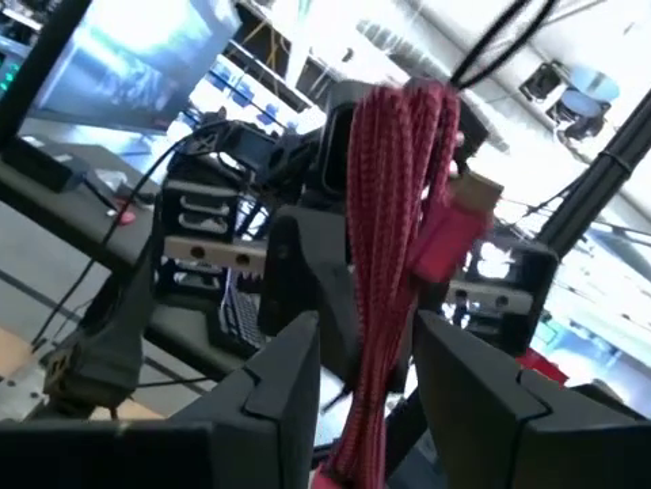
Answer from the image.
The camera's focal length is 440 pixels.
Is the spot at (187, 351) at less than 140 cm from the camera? Yes
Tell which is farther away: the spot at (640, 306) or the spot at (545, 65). The spot at (640, 306)
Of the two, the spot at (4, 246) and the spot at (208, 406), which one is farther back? The spot at (4, 246)
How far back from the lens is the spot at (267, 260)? About 18 cm
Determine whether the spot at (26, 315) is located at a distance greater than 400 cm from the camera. No
